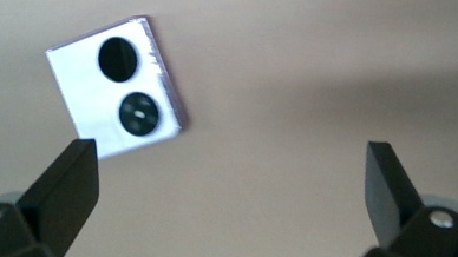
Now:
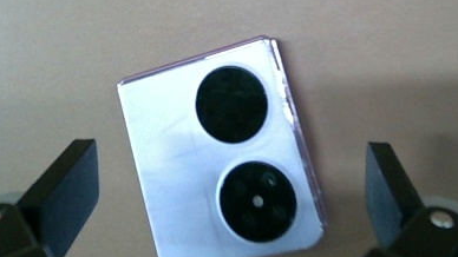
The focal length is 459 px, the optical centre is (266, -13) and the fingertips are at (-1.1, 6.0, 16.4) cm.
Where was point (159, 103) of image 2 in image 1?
[75, 61]
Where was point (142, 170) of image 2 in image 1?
[69, 101]
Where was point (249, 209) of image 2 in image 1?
[134, 118]
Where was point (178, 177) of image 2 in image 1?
[92, 104]
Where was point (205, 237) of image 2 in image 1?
[112, 137]
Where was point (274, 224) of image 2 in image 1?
[149, 126]
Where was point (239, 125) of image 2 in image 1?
[124, 71]
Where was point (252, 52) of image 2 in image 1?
[127, 28]
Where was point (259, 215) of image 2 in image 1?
[140, 121]
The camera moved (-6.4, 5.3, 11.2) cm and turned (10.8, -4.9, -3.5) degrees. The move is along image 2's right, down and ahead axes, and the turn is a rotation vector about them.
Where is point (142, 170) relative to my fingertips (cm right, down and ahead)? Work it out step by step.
Same point in image 1: (69, 101)
Lens distortion: small
Without the rotation = (69, 101) rotated by (-10.8, 4.9, 3.5) degrees = (94, 181)
Disparity in x = 94 − 142 = -48 px
Pixels from centre = 94 − 266 = -172 px
Depth = (focal length × move right − pixels from centre × move ahead) / disparity = (459 × (-6.4) − (-172) × 11.2) / (-48) = (-2937.6 − (-1926.4)) / (-48) = -1011.2 / (-48) = 21.1 cm
Right of the camera = (x − centre x) × depth / focal length = (142 − 266) × 21.1 / 459 = -5.7 cm
Down from the camera = (y − centre y) × depth / focal length = (170 − (-13)) × 21.1 / 459 = 8.4 cm
Offset = (right, down, depth) − fingertips = (-5.7, 8.4, 21.1) − (-1.1, 6.0, 16.4) = (-4.6, 2.4, 4.7) cm
If I closed now, would that point be between the fingertips? no
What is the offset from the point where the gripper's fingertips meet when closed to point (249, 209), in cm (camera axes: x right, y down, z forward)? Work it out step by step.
Same point in image 1: (134, 118)
Lens distortion: small
Without the rotation = (134, 118) rotated by (-10.8, 4.9, 3.5) degrees = (157, 206)
Disparity in x = 157 − 249 = -92 px
Pixels from centre = 157 − 266 = -109 px
Depth = (focal length × move right − pixels from centre × move ahead) / disparity = (459 × (-6.4) − (-109) × 11.2) / (-92) = (-2937.6 − (-1220.8)) / (-92) = -1716.8 / (-92) = 18.7 cm
Right of the camera = (x − centre x) × depth / focal length = (249 − 266) × 18.7 / 459 = -0.7 cm
Down from the camera = (y − centre y) × depth / focal length = (209 − (-13)) × 18.7 / 459 = 9.0 cm
Offset = (right, down, depth) − fingertips = (-0.7, 9.0, 18.7) − (-1.1, 6.0, 16.4) = (0.4, 3.0, 2.3) cm
If I closed now, would that point be between the fingertips? no
